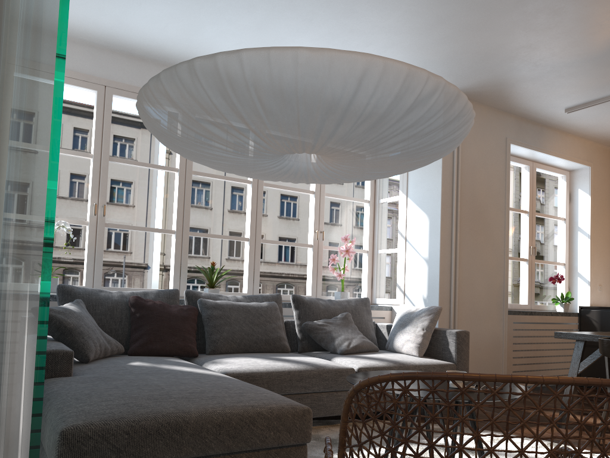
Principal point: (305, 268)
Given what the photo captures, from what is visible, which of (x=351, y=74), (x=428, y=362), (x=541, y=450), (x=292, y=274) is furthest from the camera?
(x=292, y=274)

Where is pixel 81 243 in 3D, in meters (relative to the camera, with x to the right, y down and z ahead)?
(-23.37, -2.68, 55.03)

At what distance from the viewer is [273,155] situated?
2.25 metres

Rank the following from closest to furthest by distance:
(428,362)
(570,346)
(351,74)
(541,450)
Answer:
(351,74) → (541,450) → (428,362) → (570,346)

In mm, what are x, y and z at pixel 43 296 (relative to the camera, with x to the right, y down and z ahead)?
(-239, 26, 482)

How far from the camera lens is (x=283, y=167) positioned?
8.21 ft

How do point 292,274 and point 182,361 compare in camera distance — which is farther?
point 292,274

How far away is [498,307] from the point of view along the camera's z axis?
515 cm

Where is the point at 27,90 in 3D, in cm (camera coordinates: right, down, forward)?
(-46, -29, 87)

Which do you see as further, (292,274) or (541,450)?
(292,274)

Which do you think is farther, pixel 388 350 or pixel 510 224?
pixel 510 224

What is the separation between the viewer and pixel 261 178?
271 centimetres

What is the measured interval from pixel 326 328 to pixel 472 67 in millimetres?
2438

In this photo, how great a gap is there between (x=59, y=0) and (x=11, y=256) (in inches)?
25.2

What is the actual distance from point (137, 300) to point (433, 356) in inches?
90.9

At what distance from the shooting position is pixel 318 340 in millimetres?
4120

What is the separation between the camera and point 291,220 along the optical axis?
54564 mm

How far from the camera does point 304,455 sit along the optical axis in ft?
7.07

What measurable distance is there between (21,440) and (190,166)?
13.7ft

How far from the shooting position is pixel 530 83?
4583mm

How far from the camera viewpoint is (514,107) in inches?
202

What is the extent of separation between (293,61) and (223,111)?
34cm

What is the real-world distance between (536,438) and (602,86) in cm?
460
